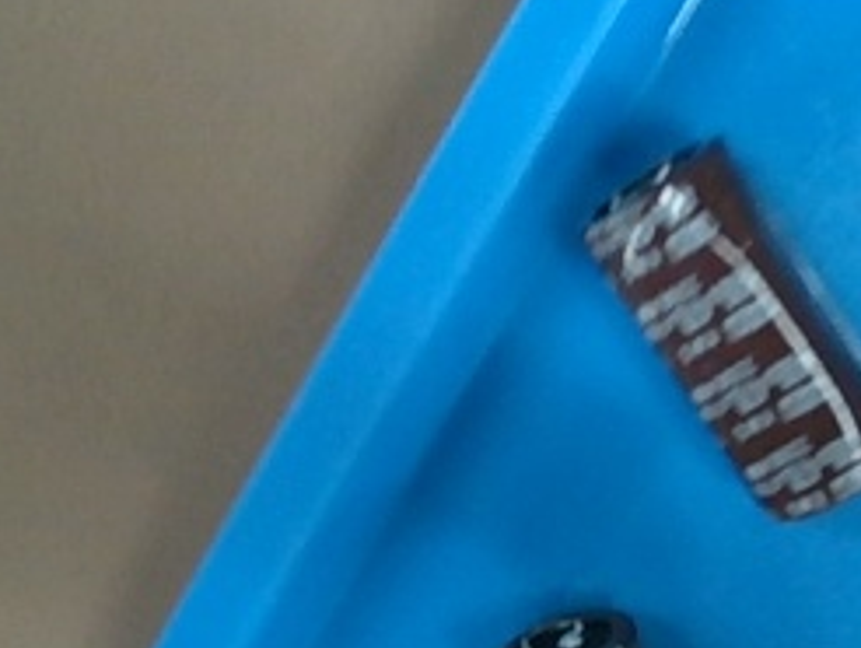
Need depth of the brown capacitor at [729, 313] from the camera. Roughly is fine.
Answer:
Somewhere near 0.22 m.
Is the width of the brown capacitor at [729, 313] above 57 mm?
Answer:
Nope
